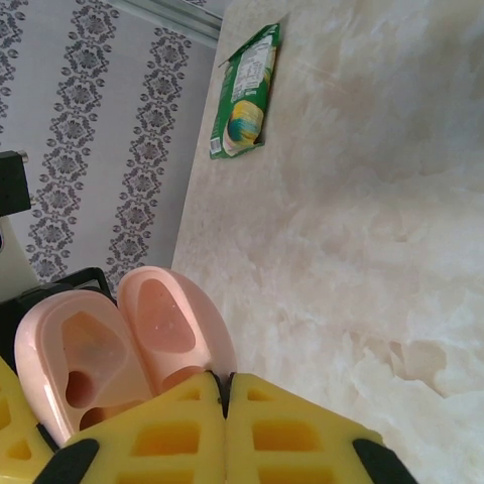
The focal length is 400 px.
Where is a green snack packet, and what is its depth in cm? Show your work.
Location: (238, 125)
Edge pixels: (234, 157), (252, 37)
Apparent span = sqrt((252 - 234)**2 + (157 - 37)**2) = 121 px
Real span ~ 14.8 cm
Depth = focal length * real span / apparent span = 400 * 14.8 / 121 = 48.9 cm
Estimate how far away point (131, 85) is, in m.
0.695
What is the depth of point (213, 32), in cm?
72.1
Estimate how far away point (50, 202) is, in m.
0.665
